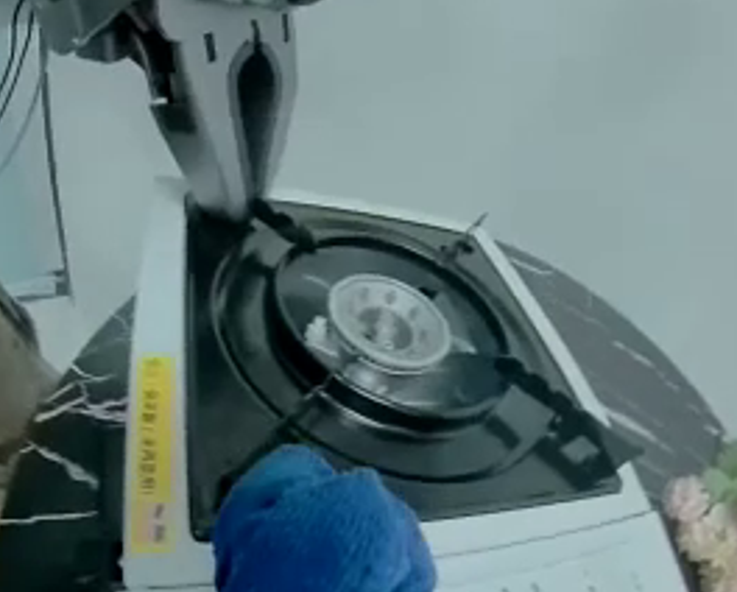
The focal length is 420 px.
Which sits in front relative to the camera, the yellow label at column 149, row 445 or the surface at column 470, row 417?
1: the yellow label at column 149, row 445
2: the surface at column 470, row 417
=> 1
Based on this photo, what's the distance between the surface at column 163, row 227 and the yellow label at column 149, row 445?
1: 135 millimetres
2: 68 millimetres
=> 1
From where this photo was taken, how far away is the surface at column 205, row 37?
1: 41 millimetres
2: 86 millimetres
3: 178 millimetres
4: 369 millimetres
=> 3
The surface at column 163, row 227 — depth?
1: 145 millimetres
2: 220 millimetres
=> 2
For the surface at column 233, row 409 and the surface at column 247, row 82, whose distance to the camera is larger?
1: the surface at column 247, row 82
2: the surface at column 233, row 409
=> 1
